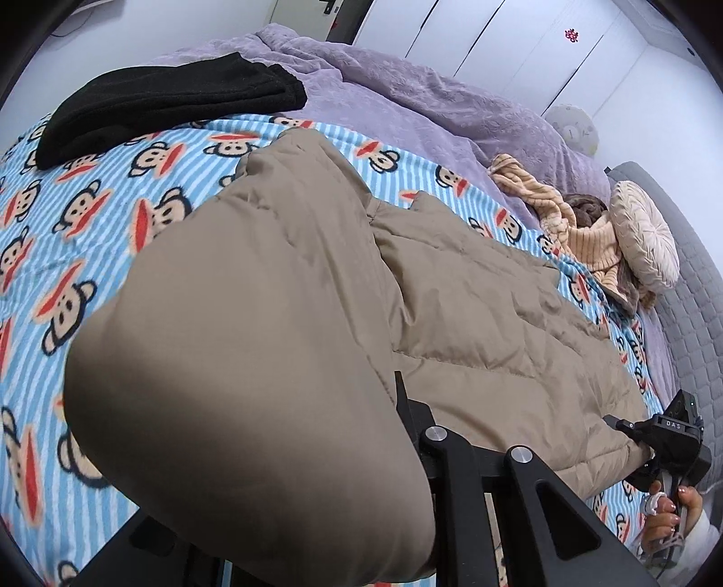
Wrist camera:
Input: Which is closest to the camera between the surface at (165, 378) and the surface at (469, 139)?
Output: The surface at (165, 378)
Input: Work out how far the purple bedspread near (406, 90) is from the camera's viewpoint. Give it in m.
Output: 0.661 meters
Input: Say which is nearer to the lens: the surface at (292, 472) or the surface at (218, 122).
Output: The surface at (292, 472)
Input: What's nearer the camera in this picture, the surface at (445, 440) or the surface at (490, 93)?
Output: The surface at (445, 440)
